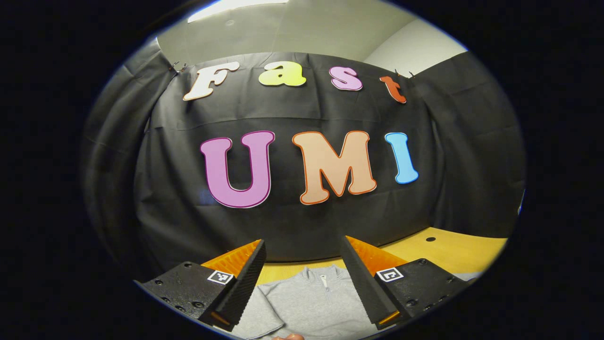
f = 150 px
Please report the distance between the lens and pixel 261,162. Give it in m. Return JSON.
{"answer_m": 0.54}

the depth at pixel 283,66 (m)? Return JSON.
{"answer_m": 0.65}

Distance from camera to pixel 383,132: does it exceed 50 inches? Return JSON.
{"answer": false}

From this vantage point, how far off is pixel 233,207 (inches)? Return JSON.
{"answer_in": 21}

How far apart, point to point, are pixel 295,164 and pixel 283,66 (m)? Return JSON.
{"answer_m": 0.65}

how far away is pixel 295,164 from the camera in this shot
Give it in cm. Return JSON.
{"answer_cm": 56}

